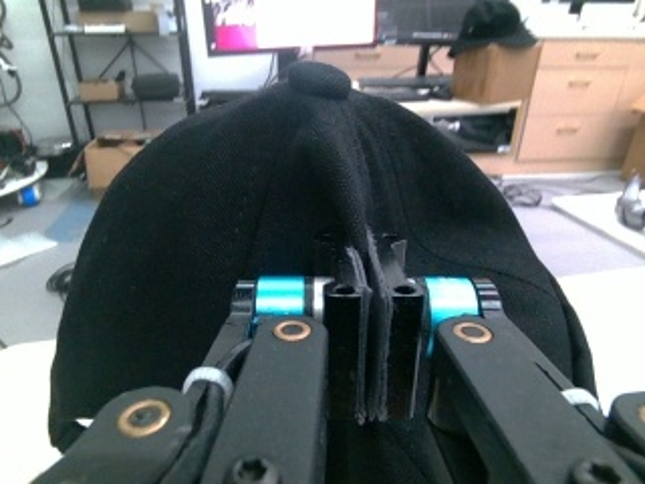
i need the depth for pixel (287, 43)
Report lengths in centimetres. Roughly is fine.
Roughly 154 centimetres.

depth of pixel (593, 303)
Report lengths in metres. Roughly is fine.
Roughly 0.45 metres.

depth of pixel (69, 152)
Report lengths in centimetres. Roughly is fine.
Roughly 267 centimetres.

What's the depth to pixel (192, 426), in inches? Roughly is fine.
Roughly 2 inches.

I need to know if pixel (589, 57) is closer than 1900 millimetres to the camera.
No.

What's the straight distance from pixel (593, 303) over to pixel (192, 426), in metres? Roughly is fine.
Roughly 0.49 metres.

